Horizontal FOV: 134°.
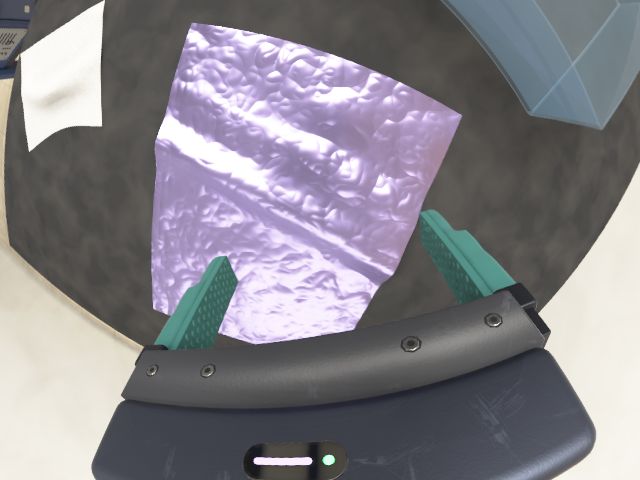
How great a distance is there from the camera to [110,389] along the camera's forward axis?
111.3 centimetres

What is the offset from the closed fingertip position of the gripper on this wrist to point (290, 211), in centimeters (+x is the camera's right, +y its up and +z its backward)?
(-2.6, 2.9, -7.0)

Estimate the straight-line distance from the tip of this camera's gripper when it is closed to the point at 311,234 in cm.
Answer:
8.3

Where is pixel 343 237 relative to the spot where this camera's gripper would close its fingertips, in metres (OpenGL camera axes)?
(0.018, 0.007, -0.079)

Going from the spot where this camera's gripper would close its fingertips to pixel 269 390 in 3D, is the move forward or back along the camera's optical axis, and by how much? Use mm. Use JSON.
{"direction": "back", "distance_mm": 99}

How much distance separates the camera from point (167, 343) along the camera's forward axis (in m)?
0.092

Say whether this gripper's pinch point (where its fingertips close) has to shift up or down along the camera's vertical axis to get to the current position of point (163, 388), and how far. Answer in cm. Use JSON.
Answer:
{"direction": "down", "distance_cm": 3.4}

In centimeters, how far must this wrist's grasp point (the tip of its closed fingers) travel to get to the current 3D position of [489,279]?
9.1

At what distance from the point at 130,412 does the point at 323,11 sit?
252 millimetres

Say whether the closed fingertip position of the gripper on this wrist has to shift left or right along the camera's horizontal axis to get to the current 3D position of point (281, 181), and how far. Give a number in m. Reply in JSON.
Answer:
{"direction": "left", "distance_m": 0.033}

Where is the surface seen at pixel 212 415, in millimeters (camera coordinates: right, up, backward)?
(-23, -38, -48)

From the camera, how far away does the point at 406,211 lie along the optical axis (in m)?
0.229

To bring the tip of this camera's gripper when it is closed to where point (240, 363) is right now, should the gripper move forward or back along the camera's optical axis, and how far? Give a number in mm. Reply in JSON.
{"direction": "back", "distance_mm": 91}

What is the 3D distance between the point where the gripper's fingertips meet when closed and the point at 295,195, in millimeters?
83

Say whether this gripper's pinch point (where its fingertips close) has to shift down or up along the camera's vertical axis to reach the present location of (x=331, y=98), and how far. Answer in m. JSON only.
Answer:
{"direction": "up", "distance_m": 0.115}

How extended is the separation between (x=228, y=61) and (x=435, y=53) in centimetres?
16.6

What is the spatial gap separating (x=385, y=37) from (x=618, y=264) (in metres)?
1.346

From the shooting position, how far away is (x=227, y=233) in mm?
247

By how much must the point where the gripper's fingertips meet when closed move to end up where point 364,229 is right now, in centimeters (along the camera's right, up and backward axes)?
(3.6, 1.4, -8.0)

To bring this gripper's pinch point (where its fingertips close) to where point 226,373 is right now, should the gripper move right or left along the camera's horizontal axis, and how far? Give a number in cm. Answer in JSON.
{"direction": "left", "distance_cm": 2.5}
